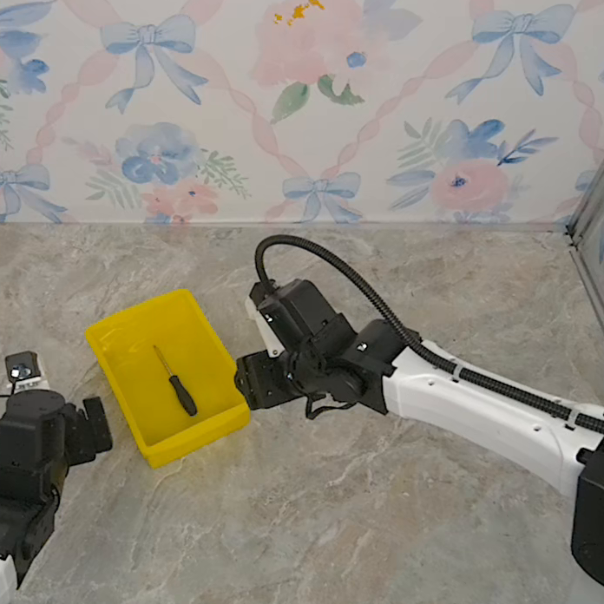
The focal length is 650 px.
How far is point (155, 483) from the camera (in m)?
0.917
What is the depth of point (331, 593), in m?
0.827
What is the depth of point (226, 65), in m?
1.010
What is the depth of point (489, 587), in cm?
82.8
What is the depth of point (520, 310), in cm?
110.6
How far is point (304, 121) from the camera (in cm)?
108.3
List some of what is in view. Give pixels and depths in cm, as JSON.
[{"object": "black handle screwdriver", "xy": [187, 400], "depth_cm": 97.7}]
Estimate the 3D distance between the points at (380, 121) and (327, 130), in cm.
8.9
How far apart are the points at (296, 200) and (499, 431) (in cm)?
75.9
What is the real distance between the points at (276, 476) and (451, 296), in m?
0.458
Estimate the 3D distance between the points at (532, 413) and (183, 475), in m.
0.539
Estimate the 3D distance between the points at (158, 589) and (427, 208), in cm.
81.9
